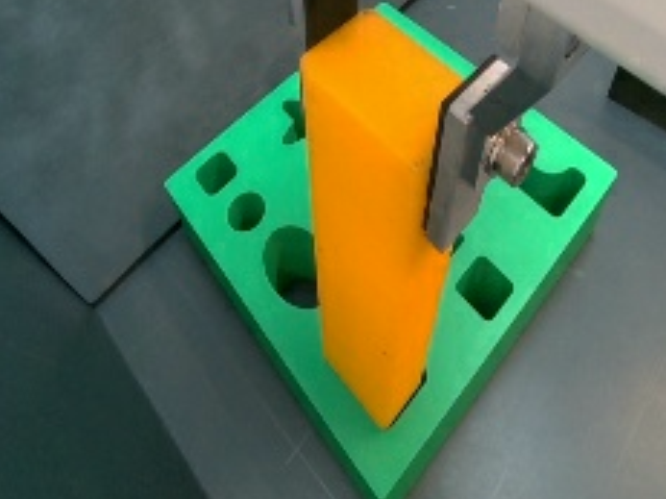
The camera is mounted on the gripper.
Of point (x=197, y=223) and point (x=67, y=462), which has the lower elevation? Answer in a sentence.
Point (x=197, y=223) is lower.
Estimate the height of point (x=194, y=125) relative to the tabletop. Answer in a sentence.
Its height is 35mm.
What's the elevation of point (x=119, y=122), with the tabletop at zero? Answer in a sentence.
Its height is 60mm.
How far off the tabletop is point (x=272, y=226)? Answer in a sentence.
It's 50mm up.
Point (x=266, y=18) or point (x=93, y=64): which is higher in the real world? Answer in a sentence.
Point (x=93, y=64) is higher.
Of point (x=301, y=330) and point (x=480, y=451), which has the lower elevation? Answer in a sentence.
Point (x=480, y=451) is lower.
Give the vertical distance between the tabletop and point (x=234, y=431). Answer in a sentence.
Its height is 0mm.
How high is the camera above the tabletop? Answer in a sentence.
The camera is at 290mm.
